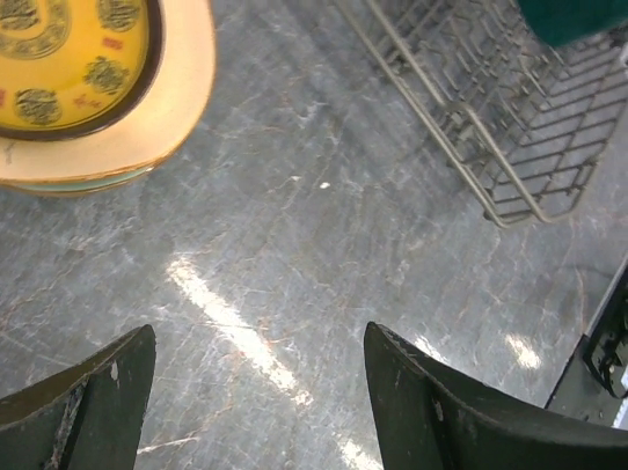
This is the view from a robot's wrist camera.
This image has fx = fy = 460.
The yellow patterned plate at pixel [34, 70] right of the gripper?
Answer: no
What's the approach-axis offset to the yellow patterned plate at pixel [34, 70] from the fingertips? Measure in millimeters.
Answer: 162
